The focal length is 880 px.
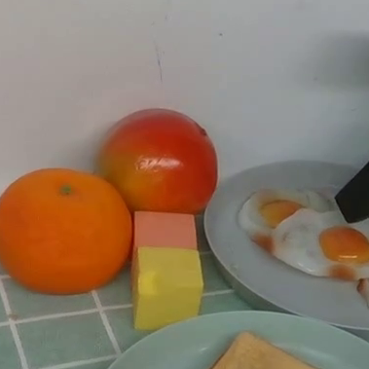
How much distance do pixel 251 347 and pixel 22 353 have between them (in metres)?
0.12

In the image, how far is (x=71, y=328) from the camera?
1.708ft

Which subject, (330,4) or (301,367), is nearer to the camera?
(301,367)

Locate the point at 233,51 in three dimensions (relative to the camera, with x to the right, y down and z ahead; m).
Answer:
(0.033, -0.091, 0.608)

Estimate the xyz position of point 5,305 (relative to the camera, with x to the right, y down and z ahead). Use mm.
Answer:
(-103, 71, 533)

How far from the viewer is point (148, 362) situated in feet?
1.59

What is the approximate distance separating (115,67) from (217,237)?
128 mm

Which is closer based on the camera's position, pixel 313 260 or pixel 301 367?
pixel 301 367

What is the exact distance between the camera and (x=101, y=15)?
56.6 cm

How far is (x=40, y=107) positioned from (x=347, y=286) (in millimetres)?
229

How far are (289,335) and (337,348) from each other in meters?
0.03

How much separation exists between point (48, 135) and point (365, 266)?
0.23 meters

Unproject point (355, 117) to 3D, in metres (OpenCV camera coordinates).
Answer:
(0.132, -0.053, 0.674)

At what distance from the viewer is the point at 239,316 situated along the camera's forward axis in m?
0.52

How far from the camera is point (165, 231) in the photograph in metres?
0.54

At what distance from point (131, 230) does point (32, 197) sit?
6.4 cm

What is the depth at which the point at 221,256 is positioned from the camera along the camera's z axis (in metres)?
0.58

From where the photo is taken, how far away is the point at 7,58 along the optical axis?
0.56 meters

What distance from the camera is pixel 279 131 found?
65.9cm

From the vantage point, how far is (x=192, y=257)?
51.7 centimetres
